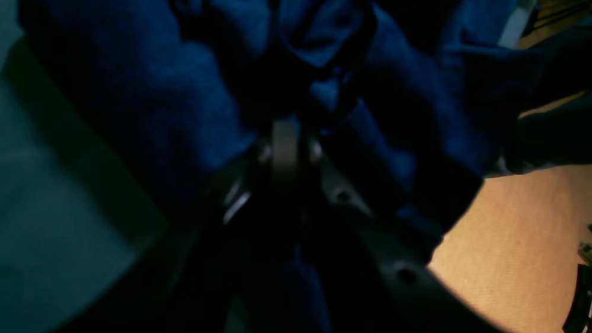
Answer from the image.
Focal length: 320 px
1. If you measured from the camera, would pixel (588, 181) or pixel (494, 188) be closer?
pixel (494, 188)
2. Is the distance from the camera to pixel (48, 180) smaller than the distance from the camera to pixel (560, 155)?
yes
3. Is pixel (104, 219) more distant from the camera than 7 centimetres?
yes
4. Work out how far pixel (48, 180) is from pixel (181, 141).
roughly 5.6 centimetres
